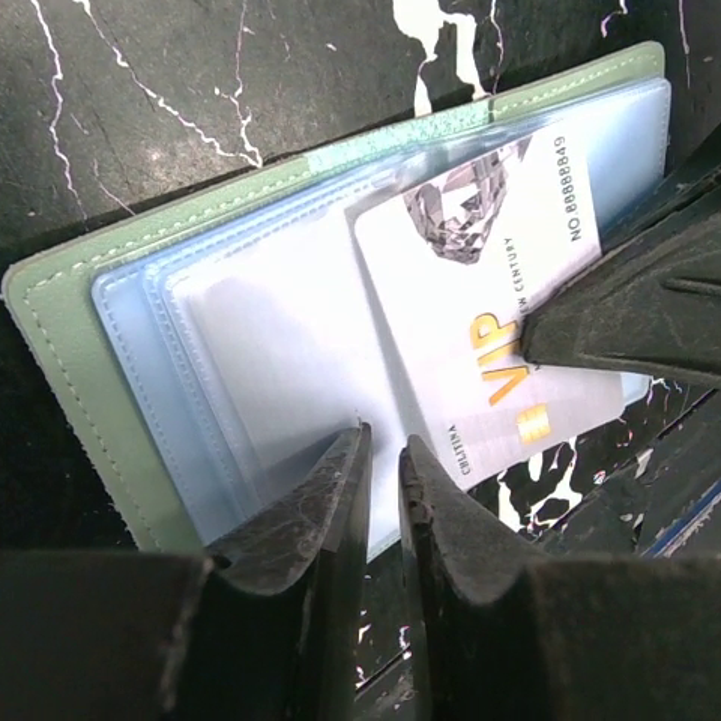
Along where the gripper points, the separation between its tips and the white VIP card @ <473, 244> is 0.031 meters.
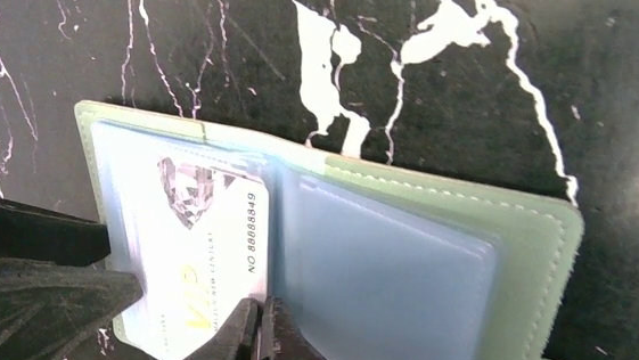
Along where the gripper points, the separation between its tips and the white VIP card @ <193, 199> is 0.030 meters.
